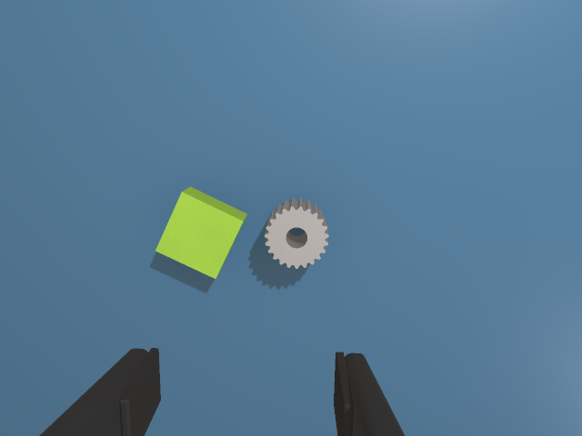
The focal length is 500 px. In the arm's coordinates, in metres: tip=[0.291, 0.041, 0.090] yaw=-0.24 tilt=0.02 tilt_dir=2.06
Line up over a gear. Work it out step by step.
Gear: pixel (300, 243)
Going straight down, the gripper lands at: (273, 252)
Error right in the picture ≈ 0.012 m
Error up in the picture ≈ 0.003 m
Picture right, in the arm's axes = (cos(yaw), sin(yaw)) = (cos(-0.24), sin(-0.24)) = (0.971, -0.238)
Picture up, in the arm's axes = (-sin(yaw), cos(yaw)) = (0.238, 0.971)
Move = error right * picture right + error up * picture up = 0.012 * (0.971, -0.238) + 0.003 * (0.238, 0.971) = (0.012, 0.000) m
Goal = tip + move = (0.291, 0.041) + (0.012, 0.000) = (0.303, 0.041) m
Distance to move = sqrt(0.012^2 + 0.000^2) = 0.012 m
Lined up before the move (within 0.02 m)? 0.012 < 0.02, so yes
